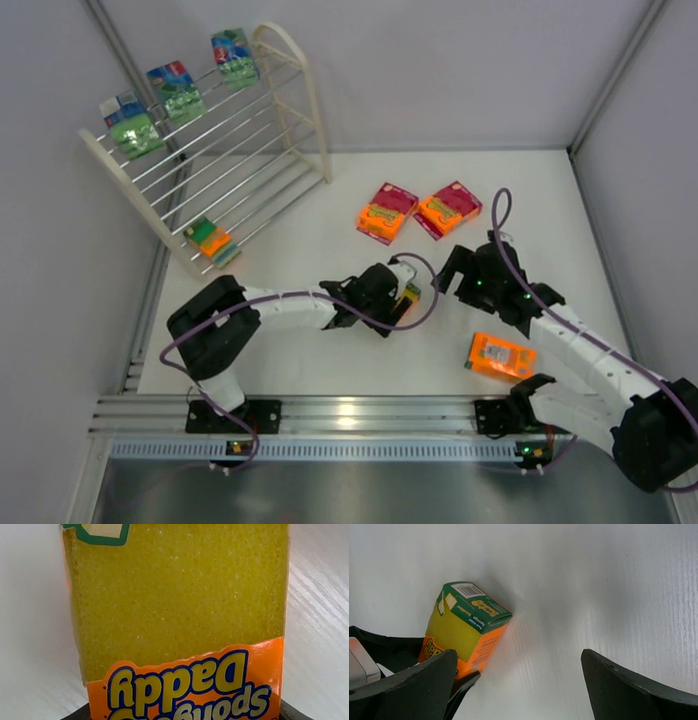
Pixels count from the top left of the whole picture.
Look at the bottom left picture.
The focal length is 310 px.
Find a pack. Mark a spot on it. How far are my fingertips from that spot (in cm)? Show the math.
Where the fingertips would meet: at (187, 699), depth ≈ 14.9 cm
Pack: at (182, 627), depth ≈ 9.5 cm
Forward = object depth - fingertip depth = 9.5 - 14.9 = -5.4 cm
Right of the fingertips ≈ -0.2 cm
Down from the fingertips ≈ -2.9 cm
Total distance = √(forward² + right² + down²) = √((-5.4)² + (-0.2)² + (-2.9)²) = 6.1 cm
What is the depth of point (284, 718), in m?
0.11
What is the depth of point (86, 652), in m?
0.10
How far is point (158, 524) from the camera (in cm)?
8.9
